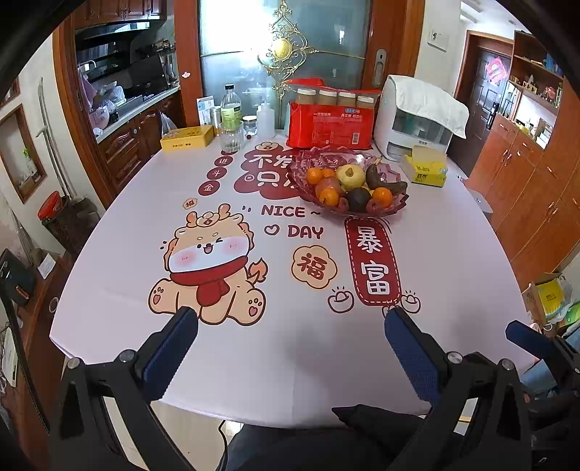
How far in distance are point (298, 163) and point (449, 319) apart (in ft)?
1.51

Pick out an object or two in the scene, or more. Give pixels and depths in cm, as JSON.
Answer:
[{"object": "printed white tablecloth", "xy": [290, 344], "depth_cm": 30.0}]

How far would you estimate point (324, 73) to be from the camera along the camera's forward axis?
0.62 meters

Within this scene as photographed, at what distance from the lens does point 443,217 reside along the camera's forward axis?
49.5 centimetres

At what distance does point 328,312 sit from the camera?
334mm

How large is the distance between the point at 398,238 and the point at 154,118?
78.93 inches

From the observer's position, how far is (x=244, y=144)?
26.28 inches

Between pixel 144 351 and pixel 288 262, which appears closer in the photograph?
pixel 144 351

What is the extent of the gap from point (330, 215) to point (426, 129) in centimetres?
48.4

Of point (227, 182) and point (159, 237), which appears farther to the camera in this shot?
point (227, 182)

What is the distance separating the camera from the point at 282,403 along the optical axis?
0.802ft

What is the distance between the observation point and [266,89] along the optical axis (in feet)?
2.21

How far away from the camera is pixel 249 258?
1.287ft

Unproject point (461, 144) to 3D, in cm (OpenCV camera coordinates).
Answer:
(229.6, -134.4, 206.3)

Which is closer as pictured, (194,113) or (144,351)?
(144,351)

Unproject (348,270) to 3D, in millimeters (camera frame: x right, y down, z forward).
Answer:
(105, 43, 384)

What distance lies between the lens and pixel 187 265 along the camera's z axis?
376 mm

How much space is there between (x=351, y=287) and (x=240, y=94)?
0.77 metres
